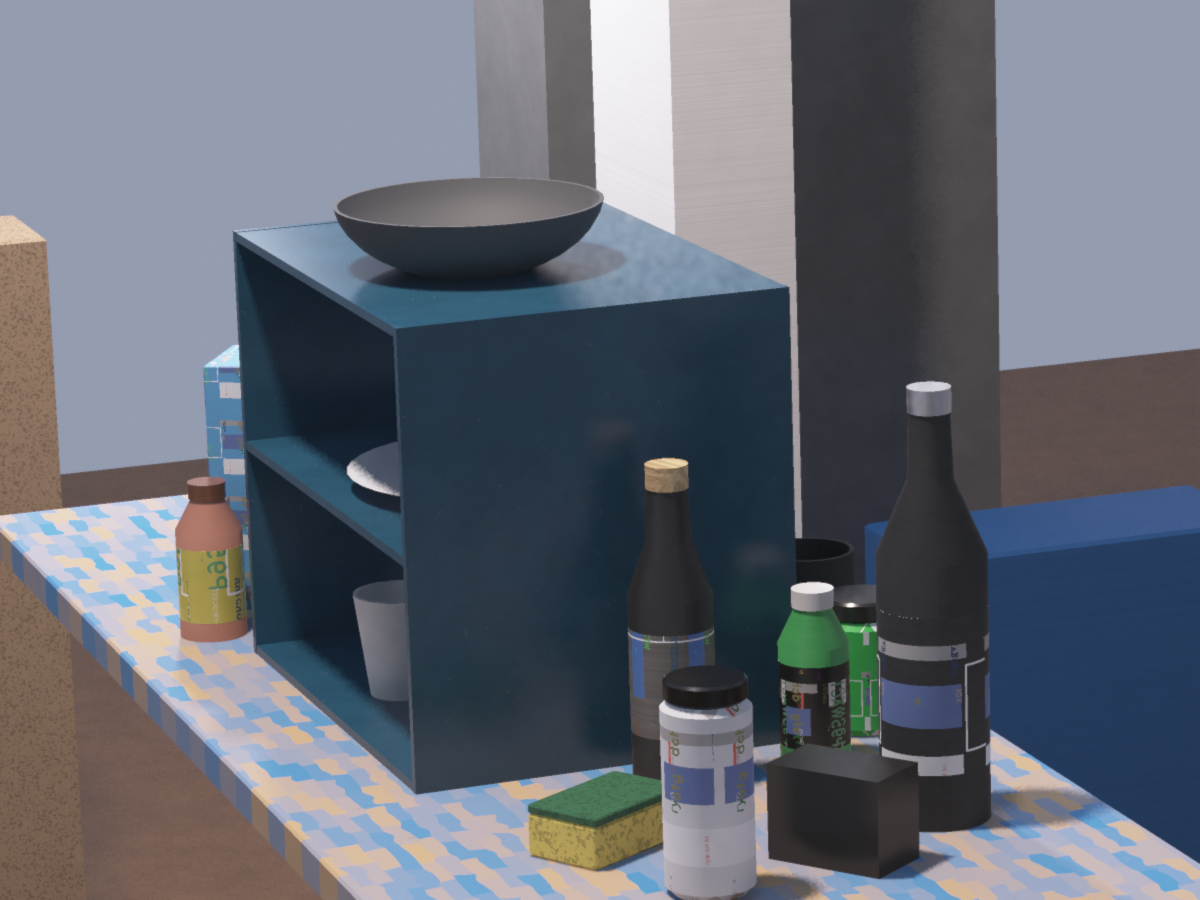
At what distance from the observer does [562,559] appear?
10.966ft

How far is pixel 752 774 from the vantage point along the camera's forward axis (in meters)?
3.091

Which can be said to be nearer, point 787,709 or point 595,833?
point 595,833

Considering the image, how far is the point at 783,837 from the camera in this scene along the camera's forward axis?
124.69 inches

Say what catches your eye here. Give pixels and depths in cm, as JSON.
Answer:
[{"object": "jar", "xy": [707, 783], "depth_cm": 306.9}, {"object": "block", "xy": [843, 810], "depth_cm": 313.4}]

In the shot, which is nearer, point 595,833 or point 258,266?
point 595,833

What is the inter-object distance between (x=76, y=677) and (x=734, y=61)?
241.7 centimetres

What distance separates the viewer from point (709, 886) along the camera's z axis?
3.085 meters

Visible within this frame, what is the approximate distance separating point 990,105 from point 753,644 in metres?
1.854

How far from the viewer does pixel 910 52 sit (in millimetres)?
5117

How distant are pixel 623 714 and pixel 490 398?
257 mm

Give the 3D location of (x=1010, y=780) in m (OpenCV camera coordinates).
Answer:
(0.287, 0.231, 3.329)

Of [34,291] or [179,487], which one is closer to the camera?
[34,291]

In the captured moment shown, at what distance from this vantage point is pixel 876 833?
10.245 ft

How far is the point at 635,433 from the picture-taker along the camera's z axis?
334.2 centimetres

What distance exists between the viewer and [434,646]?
10.900 feet

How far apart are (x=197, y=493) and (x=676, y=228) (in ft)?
3.548

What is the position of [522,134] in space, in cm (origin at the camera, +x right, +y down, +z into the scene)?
(-8.3, -33.7, 507.9)
